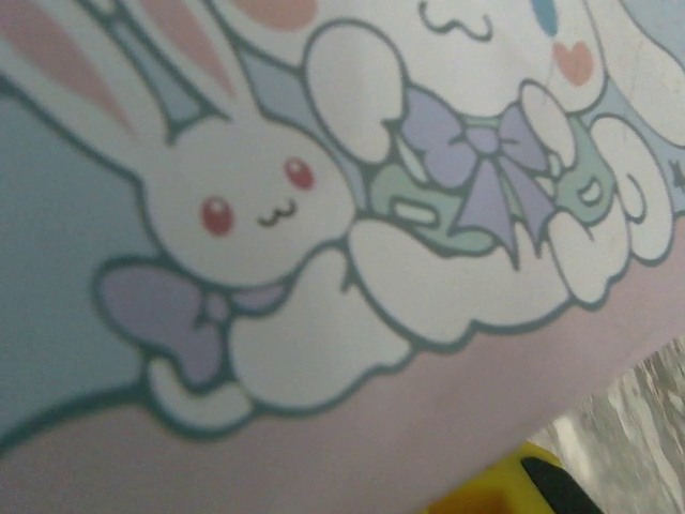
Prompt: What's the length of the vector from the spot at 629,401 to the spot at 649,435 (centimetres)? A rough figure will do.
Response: 2 centimetres.

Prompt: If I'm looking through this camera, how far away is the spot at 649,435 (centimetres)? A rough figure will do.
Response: 20 centimetres.

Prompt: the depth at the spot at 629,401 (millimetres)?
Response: 194 millimetres.

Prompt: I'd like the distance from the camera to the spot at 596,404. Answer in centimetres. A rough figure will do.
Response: 18 centimetres.

